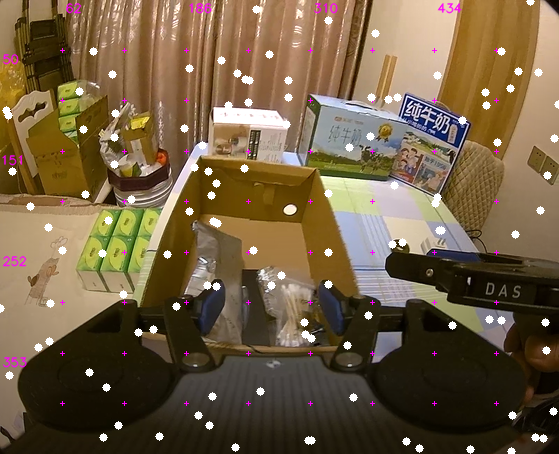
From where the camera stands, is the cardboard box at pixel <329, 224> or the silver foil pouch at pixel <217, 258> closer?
the silver foil pouch
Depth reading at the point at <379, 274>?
18.1 inches
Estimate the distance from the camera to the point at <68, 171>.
32.5 inches
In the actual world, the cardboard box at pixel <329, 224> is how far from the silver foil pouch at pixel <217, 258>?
6.6 inches
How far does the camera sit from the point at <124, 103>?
53.1 inches
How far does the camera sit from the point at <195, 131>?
60.8 inches
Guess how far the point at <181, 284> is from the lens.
14.0 inches
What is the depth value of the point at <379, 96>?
41.8 inches
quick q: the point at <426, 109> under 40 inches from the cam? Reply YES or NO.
YES
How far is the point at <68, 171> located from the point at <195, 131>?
34.7 inches
